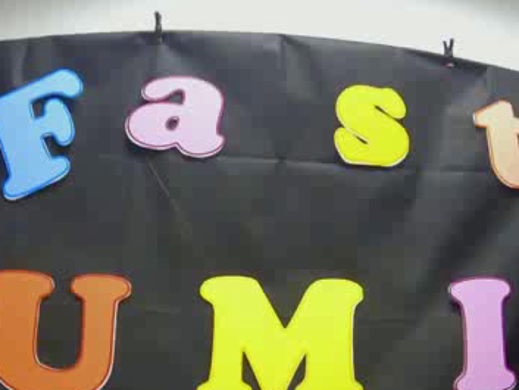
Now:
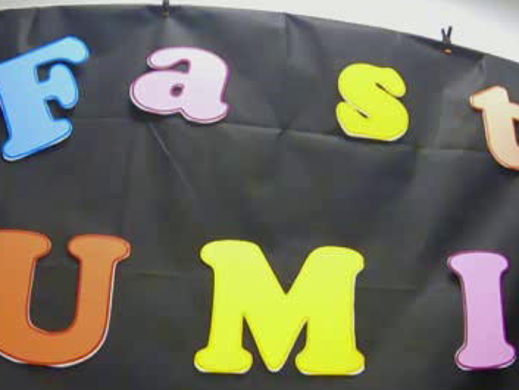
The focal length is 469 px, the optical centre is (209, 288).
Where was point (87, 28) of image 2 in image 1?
[81, 58]
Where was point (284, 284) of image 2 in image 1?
[283, 318]
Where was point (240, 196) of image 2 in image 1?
[239, 230]
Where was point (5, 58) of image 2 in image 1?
[0, 92]
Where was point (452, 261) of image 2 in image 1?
[452, 288]
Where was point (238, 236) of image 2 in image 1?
[237, 271]
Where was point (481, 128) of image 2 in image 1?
[485, 147]
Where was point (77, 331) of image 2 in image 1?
[82, 368]
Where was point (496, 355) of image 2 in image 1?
[496, 382]
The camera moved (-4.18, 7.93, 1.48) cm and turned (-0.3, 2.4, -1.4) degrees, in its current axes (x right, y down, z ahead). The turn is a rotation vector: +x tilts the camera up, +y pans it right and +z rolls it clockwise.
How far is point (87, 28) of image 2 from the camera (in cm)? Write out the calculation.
Match in image 1: (81, 58)
Lens distortion: too large to triangulate
Depth: about 99.5 cm
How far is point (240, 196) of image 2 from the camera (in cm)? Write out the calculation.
Match in image 1: (239, 230)
Lens distortion: too large to triangulate
Depth: about 97.0 cm
